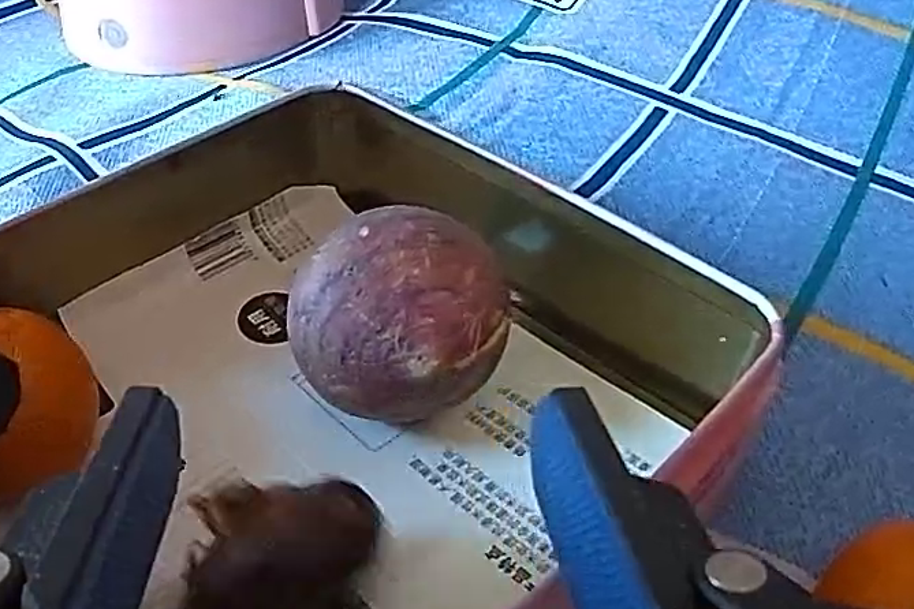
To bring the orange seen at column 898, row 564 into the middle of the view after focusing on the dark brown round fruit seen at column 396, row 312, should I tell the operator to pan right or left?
right
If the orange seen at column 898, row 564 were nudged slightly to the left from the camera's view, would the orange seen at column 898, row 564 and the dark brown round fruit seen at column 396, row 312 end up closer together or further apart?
closer together
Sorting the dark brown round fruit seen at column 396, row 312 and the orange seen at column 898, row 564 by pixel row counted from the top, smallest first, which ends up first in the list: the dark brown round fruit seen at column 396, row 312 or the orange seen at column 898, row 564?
the dark brown round fruit
